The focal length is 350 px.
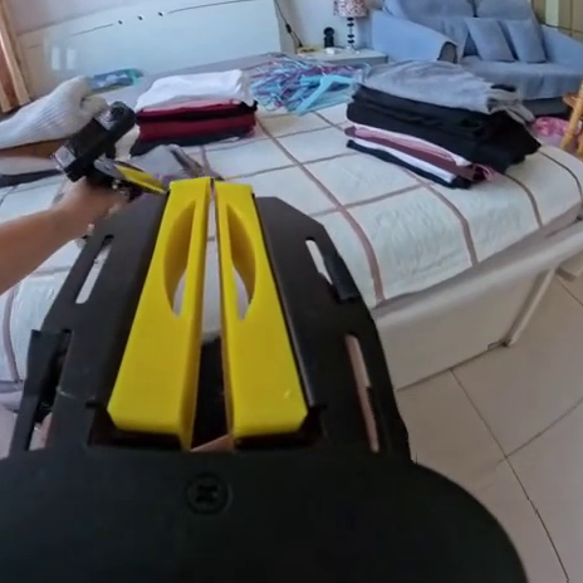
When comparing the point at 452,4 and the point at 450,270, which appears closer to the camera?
the point at 450,270

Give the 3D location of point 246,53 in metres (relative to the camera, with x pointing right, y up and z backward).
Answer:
(-0.245, 1.603, -2.030)

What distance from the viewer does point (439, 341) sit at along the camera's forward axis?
0.831 meters

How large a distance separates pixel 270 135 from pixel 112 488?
0.906 m

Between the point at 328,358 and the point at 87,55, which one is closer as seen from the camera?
the point at 328,358

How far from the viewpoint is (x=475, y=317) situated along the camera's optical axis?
834 mm

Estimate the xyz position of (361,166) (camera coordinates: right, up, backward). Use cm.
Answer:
(14.5, 24.2, -67.4)

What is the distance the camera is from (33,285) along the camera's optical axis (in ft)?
1.416

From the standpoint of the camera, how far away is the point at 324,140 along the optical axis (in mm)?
788

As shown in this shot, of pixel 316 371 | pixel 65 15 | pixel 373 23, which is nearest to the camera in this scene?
pixel 316 371

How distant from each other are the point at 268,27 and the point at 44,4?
1559mm

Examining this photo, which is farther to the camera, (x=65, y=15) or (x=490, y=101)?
(x=65, y=15)

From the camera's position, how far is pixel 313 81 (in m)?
1.093

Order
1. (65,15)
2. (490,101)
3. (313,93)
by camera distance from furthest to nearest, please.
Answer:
(65,15), (313,93), (490,101)

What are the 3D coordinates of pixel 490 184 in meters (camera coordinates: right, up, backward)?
(0.375, 0.179, -0.588)

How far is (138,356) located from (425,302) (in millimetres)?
541

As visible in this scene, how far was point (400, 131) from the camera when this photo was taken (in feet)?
2.054

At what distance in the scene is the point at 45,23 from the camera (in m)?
1.462

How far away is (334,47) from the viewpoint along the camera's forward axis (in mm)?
2213

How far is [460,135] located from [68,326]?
63.3 cm

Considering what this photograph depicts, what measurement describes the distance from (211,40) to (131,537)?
8.421 ft

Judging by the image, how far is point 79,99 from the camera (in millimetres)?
700

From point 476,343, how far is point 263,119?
0.881m
